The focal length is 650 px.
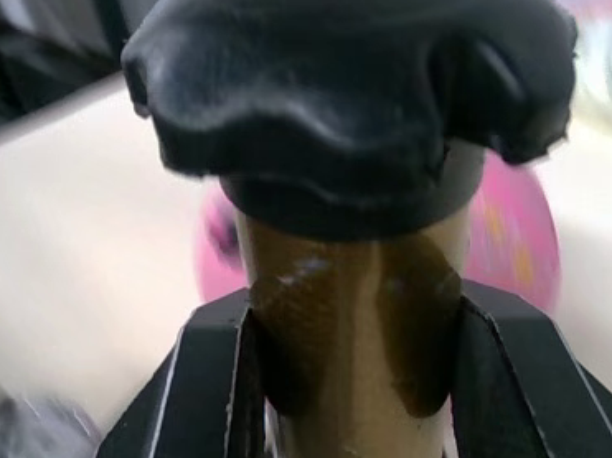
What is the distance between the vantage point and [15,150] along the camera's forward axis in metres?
0.712

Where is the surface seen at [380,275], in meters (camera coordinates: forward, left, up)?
(0.071, -0.008, -0.005)

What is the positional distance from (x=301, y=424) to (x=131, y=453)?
0.102 feet

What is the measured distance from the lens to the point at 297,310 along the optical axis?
0.075m

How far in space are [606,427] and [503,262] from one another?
210 mm

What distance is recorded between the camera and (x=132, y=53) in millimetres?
66

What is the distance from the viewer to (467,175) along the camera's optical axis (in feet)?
0.229

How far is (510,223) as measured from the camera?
0.268m

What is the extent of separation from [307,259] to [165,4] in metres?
0.031

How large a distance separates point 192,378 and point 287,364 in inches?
0.70

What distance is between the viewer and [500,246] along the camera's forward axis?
26.5 cm

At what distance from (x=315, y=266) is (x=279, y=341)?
1.5cm

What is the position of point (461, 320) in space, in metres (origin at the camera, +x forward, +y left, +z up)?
(0.083, -0.020, -0.012)

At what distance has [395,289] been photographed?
7.3cm

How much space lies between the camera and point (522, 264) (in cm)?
27.1

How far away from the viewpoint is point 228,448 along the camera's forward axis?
0.060m

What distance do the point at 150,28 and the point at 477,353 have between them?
52 millimetres

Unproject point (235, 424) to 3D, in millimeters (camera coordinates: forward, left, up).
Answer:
(63, 7, -20)
